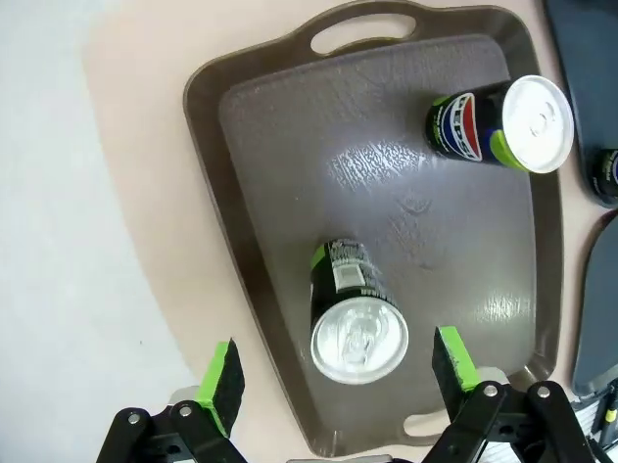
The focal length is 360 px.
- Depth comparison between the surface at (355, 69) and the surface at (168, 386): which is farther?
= surface at (168, 386)
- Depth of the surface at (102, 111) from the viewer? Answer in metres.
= 0.254
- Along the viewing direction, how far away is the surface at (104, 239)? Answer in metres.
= 0.284
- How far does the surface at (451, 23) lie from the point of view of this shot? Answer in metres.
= 0.232
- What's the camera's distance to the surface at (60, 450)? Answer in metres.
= 0.382
